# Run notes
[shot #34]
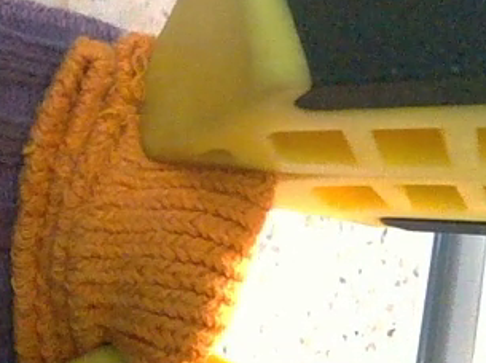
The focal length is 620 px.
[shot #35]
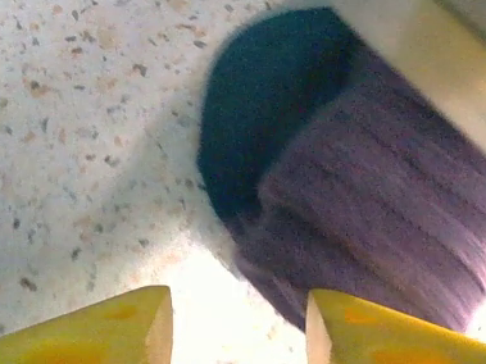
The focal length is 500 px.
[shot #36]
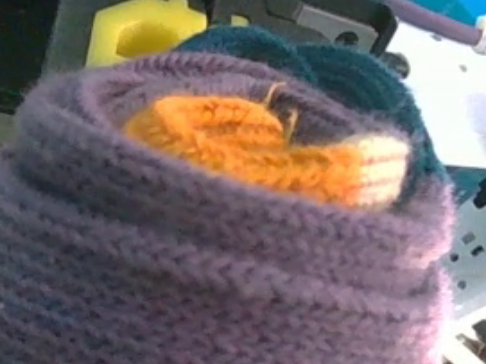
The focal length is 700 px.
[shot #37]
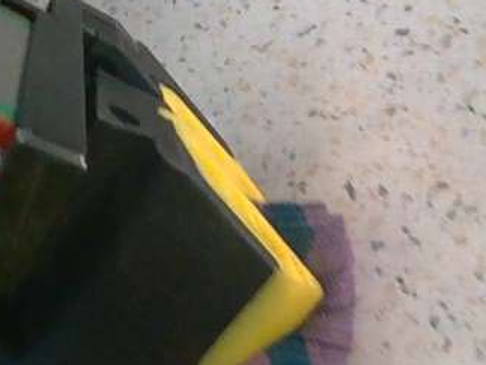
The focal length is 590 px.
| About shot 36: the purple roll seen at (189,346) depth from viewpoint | 5.4 cm. |
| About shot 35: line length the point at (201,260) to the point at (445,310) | 6.4 cm. |
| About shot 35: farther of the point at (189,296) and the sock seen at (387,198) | The point at (189,296). |
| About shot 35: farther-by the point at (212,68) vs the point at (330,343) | 5.7 cm. |
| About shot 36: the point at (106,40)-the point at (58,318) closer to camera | The point at (58,318). |
